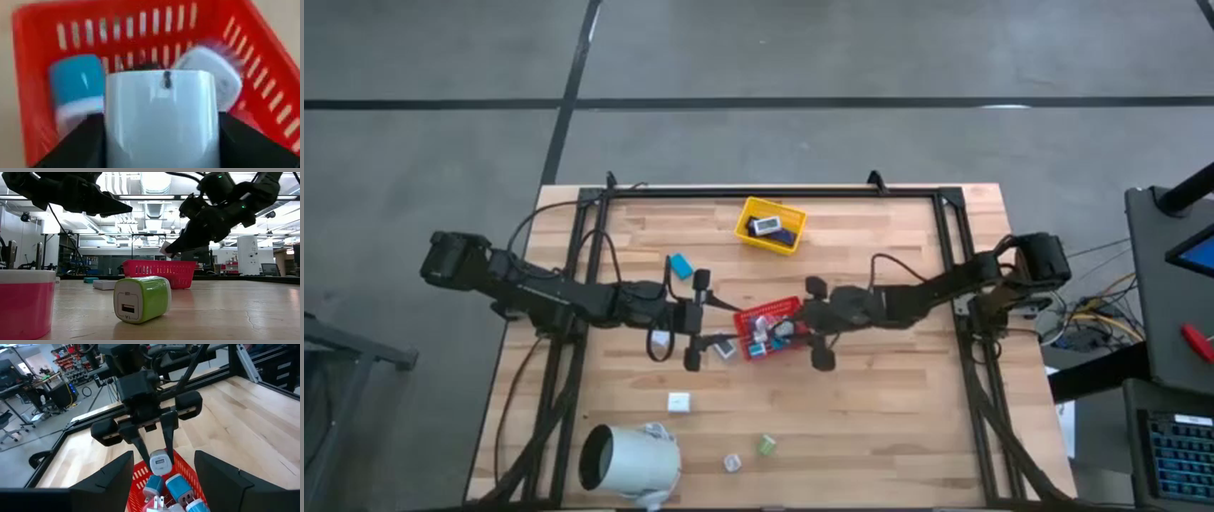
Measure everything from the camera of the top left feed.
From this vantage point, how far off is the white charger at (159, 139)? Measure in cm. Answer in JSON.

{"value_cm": 9.0}

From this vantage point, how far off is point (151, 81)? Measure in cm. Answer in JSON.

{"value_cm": 9.3}

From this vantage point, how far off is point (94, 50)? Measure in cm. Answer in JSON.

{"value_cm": 19.4}

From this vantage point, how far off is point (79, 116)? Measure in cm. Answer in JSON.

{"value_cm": 17.0}

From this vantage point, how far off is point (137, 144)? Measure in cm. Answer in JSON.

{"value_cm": 9.0}

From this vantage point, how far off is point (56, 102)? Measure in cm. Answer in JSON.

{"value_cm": 17.6}

